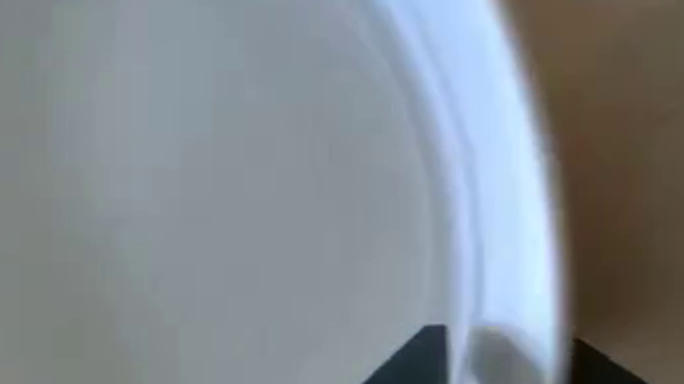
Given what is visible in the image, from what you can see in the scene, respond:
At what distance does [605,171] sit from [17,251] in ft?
0.438

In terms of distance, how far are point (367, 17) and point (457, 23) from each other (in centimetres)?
1.7

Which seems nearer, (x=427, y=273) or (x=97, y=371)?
(x=427, y=273)

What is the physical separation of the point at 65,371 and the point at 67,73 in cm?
7.1

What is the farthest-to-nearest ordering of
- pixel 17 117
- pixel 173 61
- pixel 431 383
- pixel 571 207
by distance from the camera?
1. pixel 17 117
2. pixel 173 61
3. pixel 571 207
4. pixel 431 383

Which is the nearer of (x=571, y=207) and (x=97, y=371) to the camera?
(x=571, y=207)

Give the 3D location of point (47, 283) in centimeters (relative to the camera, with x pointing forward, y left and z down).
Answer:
(16.1, 6.8, 2.2)

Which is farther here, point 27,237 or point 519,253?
point 27,237

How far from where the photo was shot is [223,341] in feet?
0.465

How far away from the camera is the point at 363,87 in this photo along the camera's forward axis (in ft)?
0.370

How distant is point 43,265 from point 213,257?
48 mm

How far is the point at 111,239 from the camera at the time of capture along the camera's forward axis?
149 millimetres

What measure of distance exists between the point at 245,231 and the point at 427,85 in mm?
50

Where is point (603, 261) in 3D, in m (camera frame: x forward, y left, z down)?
(0.104, -0.044, 0.012)

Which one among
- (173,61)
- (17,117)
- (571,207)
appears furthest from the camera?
(17,117)

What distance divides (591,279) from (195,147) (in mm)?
79

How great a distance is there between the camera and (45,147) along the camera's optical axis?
150mm

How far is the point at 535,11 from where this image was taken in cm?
9.9

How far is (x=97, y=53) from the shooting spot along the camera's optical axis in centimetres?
13.7

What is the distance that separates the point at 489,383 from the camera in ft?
0.325

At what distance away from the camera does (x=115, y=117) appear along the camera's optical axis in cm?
13.9

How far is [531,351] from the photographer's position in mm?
91

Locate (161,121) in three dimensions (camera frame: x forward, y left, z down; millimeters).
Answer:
(134, 35, -14)
